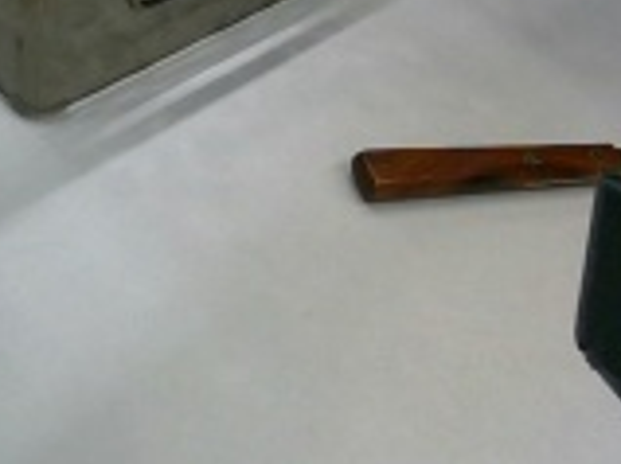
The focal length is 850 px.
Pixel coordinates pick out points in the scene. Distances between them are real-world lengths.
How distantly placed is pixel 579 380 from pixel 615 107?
0.433 ft

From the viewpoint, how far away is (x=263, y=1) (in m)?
0.31

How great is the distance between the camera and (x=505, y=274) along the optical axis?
0.882 ft

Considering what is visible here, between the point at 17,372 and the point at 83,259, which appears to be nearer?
the point at 17,372

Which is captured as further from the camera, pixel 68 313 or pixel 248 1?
pixel 248 1

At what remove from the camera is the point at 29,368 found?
206mm

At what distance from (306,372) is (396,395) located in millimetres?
24

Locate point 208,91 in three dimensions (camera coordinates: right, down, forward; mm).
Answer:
(-35, -48, 285)

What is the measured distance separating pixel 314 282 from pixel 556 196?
99mm

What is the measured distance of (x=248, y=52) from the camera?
30.3 centimetres

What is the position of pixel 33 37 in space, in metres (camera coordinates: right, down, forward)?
(-0.079, -0.055, 0.230)

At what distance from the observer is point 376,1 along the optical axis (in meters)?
0.34

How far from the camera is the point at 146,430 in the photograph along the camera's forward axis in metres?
0.20

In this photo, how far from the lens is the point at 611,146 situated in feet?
1.00

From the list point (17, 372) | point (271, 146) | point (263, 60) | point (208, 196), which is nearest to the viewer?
point (17, 372)

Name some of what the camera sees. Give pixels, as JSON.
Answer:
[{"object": "fork", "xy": [583, 161]}]

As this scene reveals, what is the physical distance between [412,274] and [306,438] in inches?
2.55

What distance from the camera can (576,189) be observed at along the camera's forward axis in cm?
30.2
